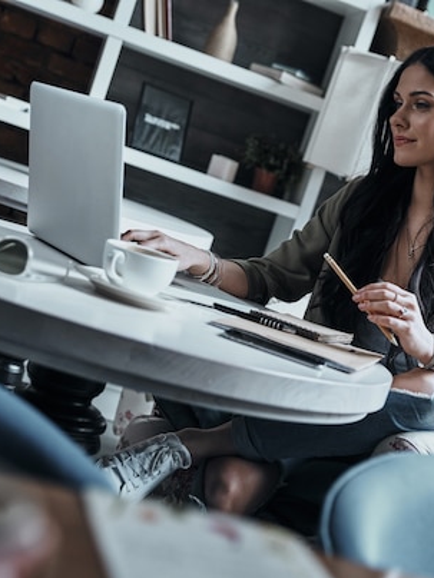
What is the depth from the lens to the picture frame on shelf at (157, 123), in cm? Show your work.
Edge pixels: (168, 91), (153, 154)
Physical size parallel to the image plane ≈ 25.5 cm
Size in the image = √((168 − 153)² + (154 − 91)²) = 65 px
Focal length ≈ 1040 px
Depth = focal length × physical size / size in the image = 1040 × 25.5 / 65 = 408.0 cm
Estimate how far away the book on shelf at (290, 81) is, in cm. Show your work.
Edge pixels: (250, 66), (322, 90)
Physical size parallel to the image plane ≈ 28.9 cm
Size in the image = √((322 − 250)² + (90 − 66)²) = 76 px
Depth = focal length × physical size / size in the image = 1040 × 28.9 / 76 = 395.5 cm
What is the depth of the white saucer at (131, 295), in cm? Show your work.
Edge pixels: (88, 279), (165, 308)
Physical size parallel to the image plane ≈ 11.4 cm
Size in the image = √((165 − 88)² + (308 − 279)²) = 82 px
Depth = focal length × physical size / size in the image = 1040 × 11.4 / 82 = 144.6 cm
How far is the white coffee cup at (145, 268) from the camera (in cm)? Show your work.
Edge pixels: (103, 254), (174, 278)
Physical size parallel to the image plane ≈ 10.8 cm
Size in the image = √((174 − 103)² + (278 − 254)²) = 75 px
Depth = focal length × physical size / size in the image = 1040 × 10.8 / 75 = 149.8 cm
